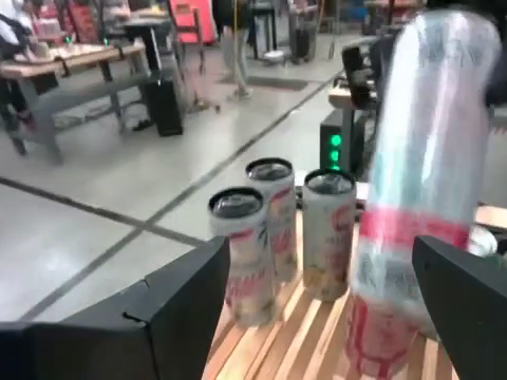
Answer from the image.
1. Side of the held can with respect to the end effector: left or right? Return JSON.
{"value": "right"}
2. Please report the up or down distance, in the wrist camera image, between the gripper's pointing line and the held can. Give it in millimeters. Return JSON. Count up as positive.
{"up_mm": 5}
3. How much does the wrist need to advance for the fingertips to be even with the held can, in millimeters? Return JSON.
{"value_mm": 57}
